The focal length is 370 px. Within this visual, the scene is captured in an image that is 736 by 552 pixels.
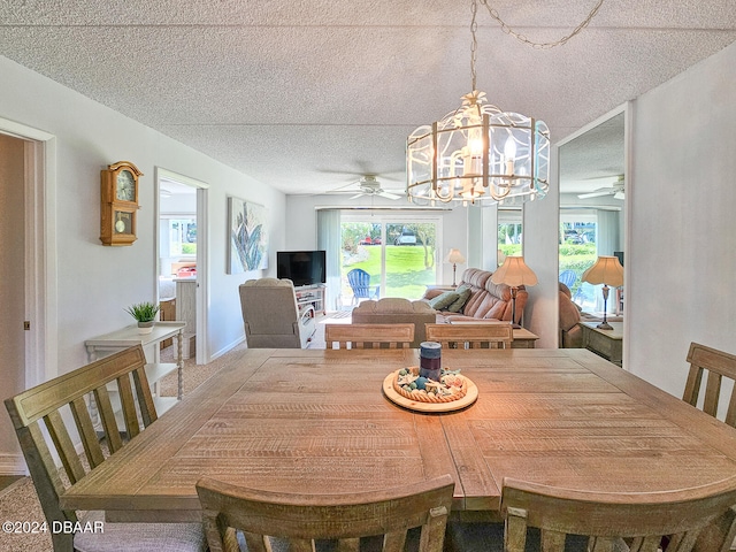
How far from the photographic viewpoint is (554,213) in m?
3.65

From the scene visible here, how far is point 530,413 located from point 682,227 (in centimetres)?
178

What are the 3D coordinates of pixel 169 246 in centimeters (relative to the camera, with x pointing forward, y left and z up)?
(745, 398, 59)

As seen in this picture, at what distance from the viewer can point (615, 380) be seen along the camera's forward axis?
1622 millimetres

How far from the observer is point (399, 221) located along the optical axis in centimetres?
728

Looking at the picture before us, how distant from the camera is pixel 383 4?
1.52m

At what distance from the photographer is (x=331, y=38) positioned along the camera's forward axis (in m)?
1.78

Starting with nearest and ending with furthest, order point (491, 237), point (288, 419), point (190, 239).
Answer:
point (288, 419), point (491, 237), point (190, 239)

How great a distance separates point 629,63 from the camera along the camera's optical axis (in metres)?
2.05

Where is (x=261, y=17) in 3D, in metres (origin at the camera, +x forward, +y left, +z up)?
(1.62, 0.46, 1.13)

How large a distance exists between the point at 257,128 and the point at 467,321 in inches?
118

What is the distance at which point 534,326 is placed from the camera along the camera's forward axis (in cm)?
418

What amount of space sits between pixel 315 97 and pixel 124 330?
2.19 meters

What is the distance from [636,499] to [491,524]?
71cm

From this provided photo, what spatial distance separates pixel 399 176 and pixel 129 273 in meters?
3.52

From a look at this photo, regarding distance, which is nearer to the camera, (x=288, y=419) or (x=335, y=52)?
(x=288, y=419)

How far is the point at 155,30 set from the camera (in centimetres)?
171

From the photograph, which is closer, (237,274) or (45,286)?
(45,286)

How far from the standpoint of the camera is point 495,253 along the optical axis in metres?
6.06

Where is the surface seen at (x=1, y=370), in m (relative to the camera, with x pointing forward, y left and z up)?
(2.20, 2.17, -0.56)

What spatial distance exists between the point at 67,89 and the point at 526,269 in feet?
12.9

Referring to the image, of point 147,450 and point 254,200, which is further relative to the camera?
point 254,200

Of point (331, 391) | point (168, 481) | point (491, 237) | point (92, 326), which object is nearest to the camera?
point (168, 481)
